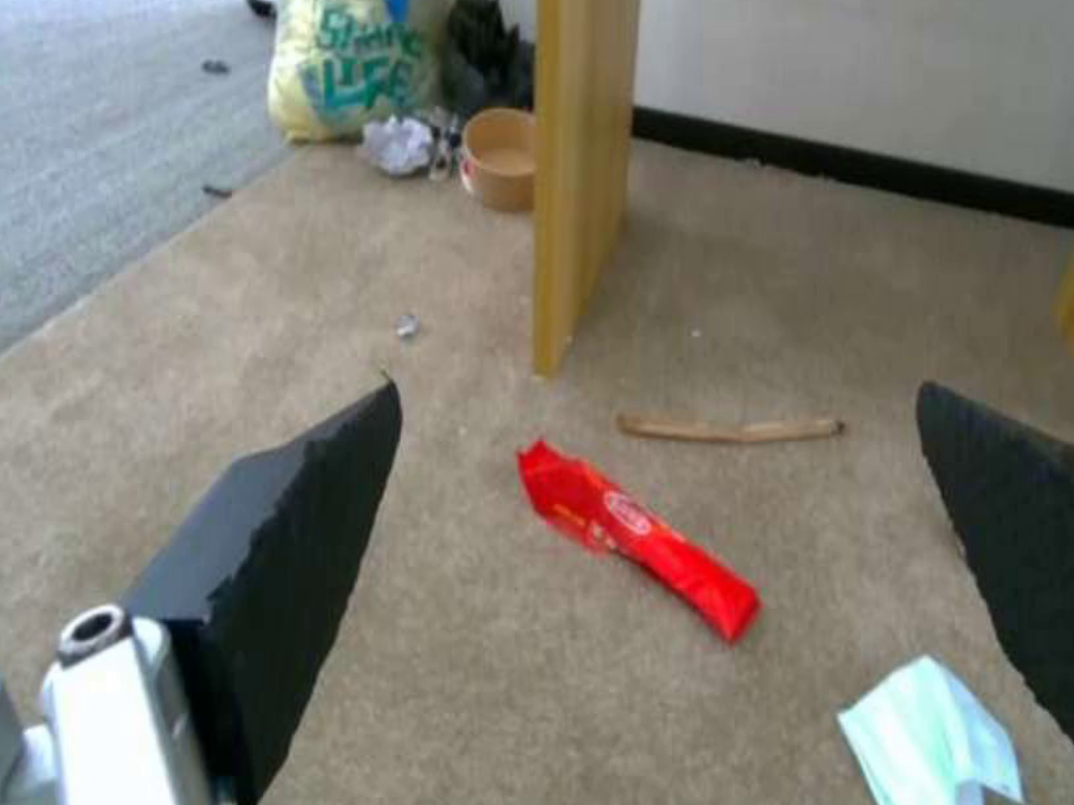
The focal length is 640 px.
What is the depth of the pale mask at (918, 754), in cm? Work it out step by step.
Physical span ≈ 9.7 cm
Opposite edges: (866, 780), (995, 718)
Span in pixels = √((995 - 866)² + (780 - 718)²) = 143 px
Depth = focal length × physical span / span in pixels = 640 × 9.7 / 143 = 43.4 cm
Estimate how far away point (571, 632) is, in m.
0.530
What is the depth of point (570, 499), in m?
0.593
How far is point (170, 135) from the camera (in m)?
1.113
